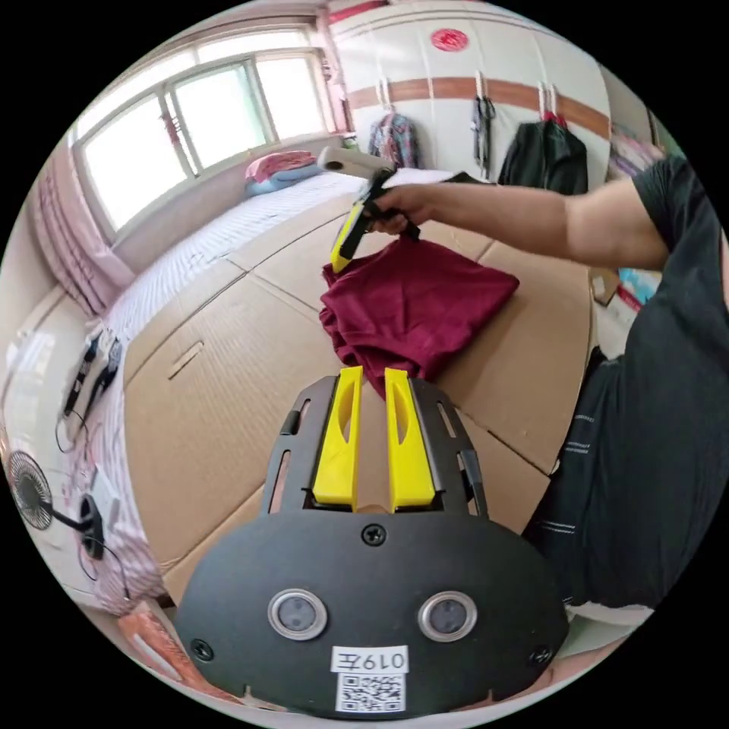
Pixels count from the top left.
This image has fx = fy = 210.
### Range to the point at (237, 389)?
34.0 cm

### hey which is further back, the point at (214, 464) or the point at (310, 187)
the point at (310, 187)

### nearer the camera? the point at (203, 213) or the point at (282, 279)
the point at (282, 279)

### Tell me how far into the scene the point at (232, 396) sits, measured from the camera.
33.5 cm

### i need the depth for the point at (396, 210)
34.6 cm

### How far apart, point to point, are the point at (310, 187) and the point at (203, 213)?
133.4 cm

